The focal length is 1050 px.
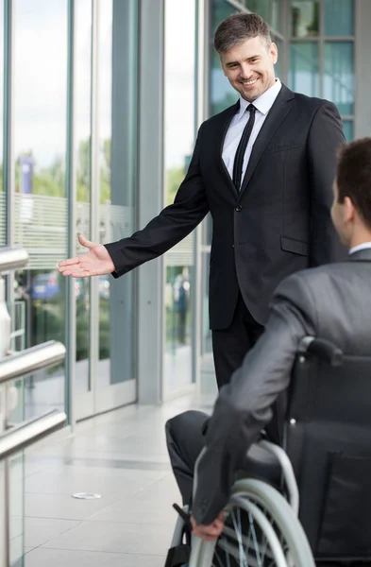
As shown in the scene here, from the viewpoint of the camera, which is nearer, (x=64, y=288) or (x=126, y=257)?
(x=126, y=257)

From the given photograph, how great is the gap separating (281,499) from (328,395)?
219 mm

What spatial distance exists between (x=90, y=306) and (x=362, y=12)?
38.2 feet

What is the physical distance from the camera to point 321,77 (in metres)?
17.4

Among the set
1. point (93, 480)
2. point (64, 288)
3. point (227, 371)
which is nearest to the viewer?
point (227, 371)

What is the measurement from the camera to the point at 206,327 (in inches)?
483

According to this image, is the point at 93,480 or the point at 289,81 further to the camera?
the point at 289,81

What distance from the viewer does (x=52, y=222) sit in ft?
21.4

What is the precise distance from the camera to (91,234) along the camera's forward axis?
23.8ft

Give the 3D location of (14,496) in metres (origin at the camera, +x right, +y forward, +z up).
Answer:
(-0.44, 2.69, -0.54)

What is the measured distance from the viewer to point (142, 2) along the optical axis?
8.19 m

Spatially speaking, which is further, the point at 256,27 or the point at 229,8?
the point at 229,8

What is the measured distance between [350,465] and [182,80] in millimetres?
6920

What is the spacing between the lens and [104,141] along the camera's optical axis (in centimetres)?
762

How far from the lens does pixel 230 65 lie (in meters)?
3.31

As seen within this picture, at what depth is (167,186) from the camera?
329 inches

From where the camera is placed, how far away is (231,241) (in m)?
3.34

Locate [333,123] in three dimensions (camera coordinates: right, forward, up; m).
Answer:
(0.47, 3.33, 0.51)

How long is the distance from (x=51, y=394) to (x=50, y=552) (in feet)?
9.01

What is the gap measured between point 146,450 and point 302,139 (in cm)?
335

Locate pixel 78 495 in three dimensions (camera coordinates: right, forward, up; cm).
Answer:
(-50, 491, -99)

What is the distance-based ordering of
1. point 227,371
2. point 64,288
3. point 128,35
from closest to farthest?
point 227,371
point 64,288
point 128,35

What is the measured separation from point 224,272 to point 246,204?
0.75 ft
